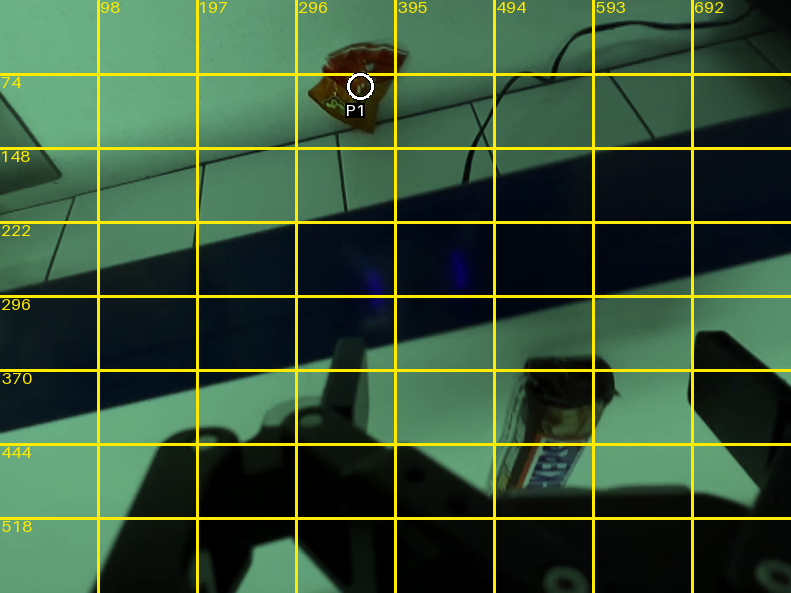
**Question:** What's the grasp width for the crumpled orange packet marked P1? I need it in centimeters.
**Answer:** 9.3

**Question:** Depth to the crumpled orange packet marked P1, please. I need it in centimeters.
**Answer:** 80.0

